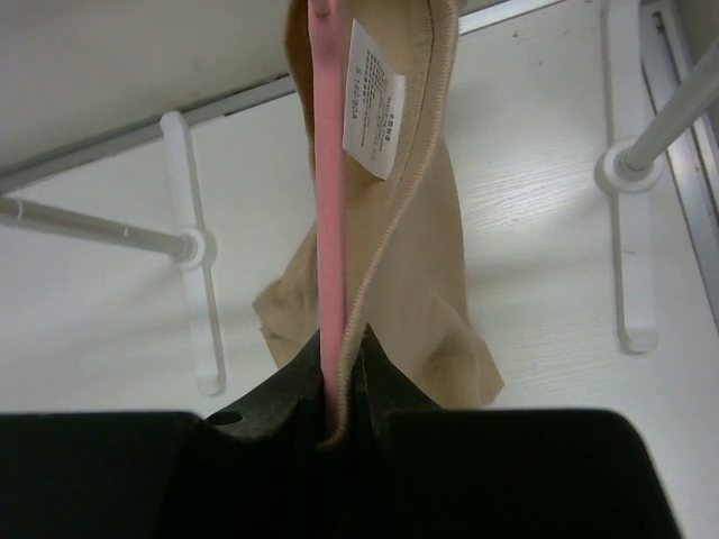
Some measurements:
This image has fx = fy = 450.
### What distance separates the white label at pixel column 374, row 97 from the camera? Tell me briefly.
Close to 11.3 cm.

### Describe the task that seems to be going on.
handling clothing on a hanger

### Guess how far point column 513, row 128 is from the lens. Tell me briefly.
Looks like 49.8 cm.

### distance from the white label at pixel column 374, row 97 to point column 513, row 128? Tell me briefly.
The distance is about 43.6 cm.

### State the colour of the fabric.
tan

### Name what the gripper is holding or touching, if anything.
a garment and a pink bar

